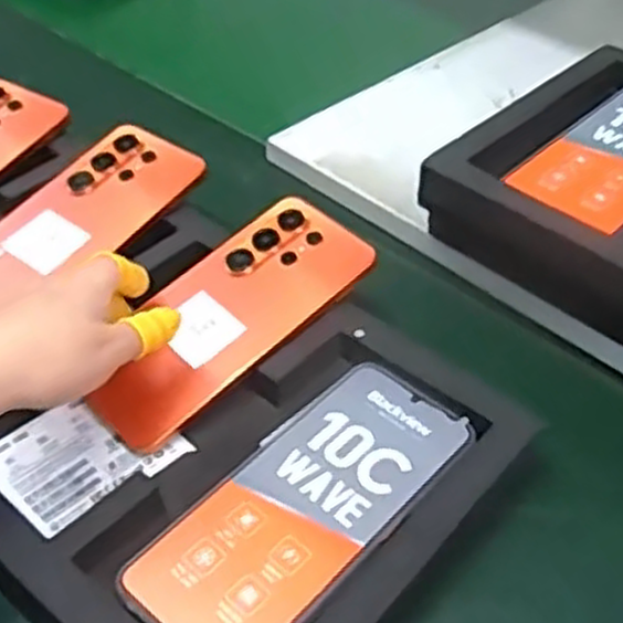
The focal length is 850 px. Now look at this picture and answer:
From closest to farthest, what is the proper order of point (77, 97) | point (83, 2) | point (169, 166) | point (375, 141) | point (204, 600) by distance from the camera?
1. point (204, 600)
2. point (169, 166)
3. point (375, 141)
4. point (77, 97)
5. point (83, 2)

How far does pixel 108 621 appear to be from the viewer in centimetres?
36.7

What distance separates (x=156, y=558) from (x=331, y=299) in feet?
0.550

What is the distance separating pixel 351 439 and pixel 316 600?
0.289 feet

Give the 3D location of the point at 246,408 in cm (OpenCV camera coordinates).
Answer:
(-3.4, 5.2, 46.0)

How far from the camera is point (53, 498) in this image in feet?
1.395

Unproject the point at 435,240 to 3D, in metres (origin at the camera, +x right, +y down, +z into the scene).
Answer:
(0.080, -0.045, 0.541)

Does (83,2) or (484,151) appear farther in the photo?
(83,2)

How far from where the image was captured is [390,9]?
1013 mm

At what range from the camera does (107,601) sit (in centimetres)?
37.4

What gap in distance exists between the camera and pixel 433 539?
1.233ft

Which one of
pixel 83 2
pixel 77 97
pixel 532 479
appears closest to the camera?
pixel 532 479

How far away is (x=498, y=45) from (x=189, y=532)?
0.534 meters

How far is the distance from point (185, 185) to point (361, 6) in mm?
572

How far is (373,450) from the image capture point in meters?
0.420

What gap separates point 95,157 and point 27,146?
57 mm

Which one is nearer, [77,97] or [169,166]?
[169,166]

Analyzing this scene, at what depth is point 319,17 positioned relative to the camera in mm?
1038

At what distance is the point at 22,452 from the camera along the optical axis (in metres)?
0.445

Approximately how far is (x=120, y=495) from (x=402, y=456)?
0.134 m

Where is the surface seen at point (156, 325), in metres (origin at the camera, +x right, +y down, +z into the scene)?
(-0.076, 0.007, 0.431)

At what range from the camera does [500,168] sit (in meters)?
0.504

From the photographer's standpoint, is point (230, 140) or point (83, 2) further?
point (83, 2)
